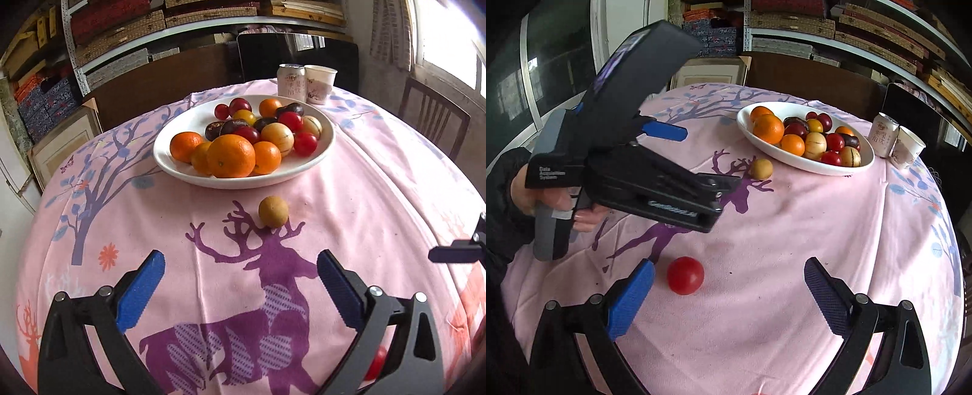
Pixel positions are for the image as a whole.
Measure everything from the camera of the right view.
Q1. Edge to edge, how wide is the small tan fruit at (761, 168)? Reply in plain English.
A1. The true width of the small tan fruit at (761, 168) is 2.9 cm.

Q2. Can you tell how far the red fruit at (685, 275) is from the camera? Reply in plain English.
A2. Relative to the camera, the red fruit at (685, 275) sits at a depth of 13.0 cm.

Q3. What's the distance from my viewpoint to the small tan fruit at (761, 168)? Reply in plain English.
A3. In camera coordinates, the small tan fruit at (761, 168) has a depth of 21.9 cm.

Q4. I'm wondering how far the red fruit at (685, 275) is from the small tan fruit at (761, 168). Reply in plain English.
A4. The distance from the small tan fruit at (761, 168) to the red fruit at (685, 275) is 14.9 cm.

